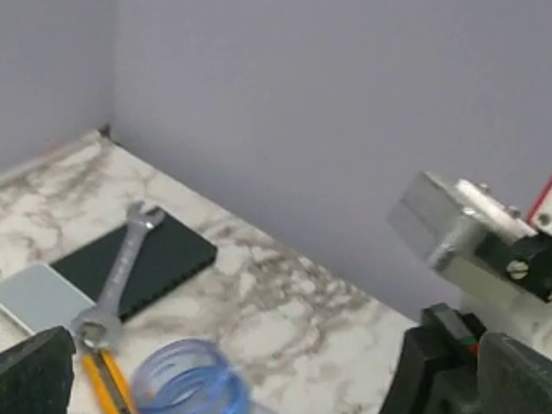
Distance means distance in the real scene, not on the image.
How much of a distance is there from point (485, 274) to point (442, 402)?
0.052 m

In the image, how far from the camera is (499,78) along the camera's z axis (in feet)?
2.184

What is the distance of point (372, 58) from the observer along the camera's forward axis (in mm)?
732

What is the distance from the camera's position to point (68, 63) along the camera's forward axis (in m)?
0.876

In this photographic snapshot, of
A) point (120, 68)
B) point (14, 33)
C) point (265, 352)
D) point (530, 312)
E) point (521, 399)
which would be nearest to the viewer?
point (521, 399)

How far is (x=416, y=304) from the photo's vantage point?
84.2 cm

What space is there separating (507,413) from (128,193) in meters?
0.788

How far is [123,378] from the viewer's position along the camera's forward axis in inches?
25.62

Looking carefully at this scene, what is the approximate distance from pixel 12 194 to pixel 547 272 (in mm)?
745

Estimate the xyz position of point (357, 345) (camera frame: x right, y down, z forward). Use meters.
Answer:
(0.091, 0.155, 0.745)

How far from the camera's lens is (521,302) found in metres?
0.207

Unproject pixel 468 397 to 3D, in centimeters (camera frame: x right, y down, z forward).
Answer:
(6.3, 6.3, 21.7)

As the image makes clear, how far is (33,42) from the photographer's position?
2.665 feet

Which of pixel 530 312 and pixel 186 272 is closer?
pixel 530 312

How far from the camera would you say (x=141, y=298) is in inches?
27.74

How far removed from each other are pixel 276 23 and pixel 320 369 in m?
0.387

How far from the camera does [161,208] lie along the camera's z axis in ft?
2.673

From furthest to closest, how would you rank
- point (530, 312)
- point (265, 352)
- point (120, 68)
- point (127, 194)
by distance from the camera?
point (120, 68), point (127, 194), point (265, 352), point (530, 312)

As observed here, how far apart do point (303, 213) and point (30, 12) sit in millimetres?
394

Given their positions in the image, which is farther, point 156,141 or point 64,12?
point 156,141

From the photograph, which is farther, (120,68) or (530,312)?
(120,68)

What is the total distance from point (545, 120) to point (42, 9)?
1.856ft

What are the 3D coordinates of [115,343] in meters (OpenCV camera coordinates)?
(-0.156, 0.133, 0.655)
